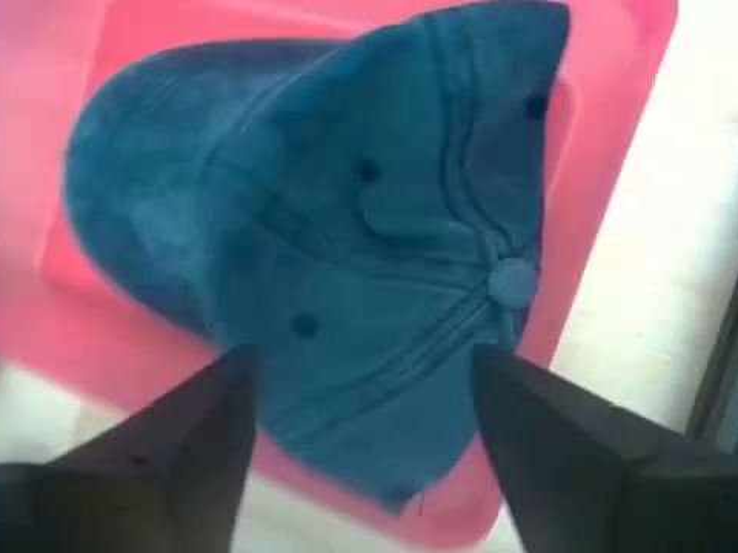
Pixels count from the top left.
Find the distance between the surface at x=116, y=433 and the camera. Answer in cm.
6.3 centimetres

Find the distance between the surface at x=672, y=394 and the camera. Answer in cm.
20.6 centimetres

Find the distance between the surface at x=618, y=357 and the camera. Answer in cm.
21.0 centimetres

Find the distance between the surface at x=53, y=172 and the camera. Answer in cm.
25.0 centimetres

